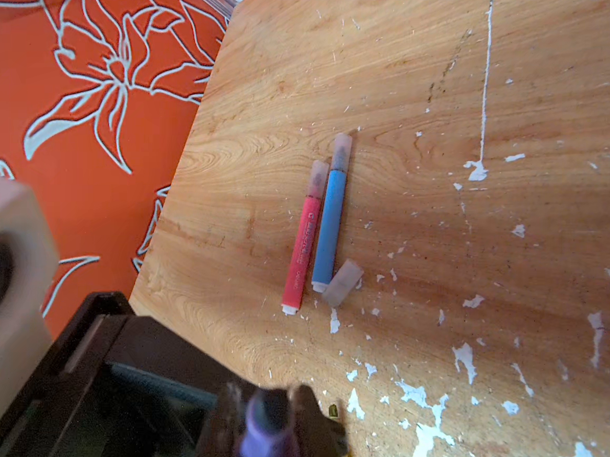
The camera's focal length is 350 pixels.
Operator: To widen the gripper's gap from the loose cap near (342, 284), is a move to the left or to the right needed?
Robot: left
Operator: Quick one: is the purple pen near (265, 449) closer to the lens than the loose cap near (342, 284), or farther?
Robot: closer
